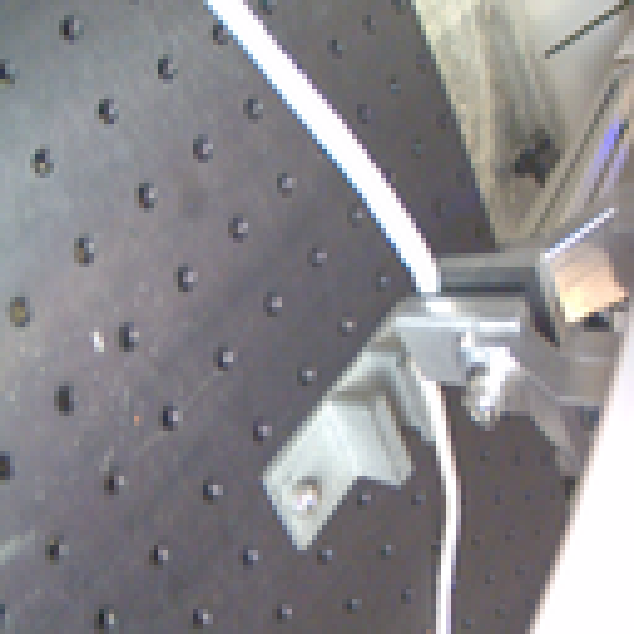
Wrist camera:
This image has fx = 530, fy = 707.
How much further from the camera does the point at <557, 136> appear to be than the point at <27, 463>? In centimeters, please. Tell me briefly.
Close to 47 cm.
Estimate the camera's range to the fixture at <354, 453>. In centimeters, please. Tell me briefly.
About 21 cm from the camera.
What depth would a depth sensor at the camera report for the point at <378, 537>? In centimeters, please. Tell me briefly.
I'd say 22 cm.
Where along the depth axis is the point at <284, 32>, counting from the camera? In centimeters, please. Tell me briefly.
That's 20 cm.
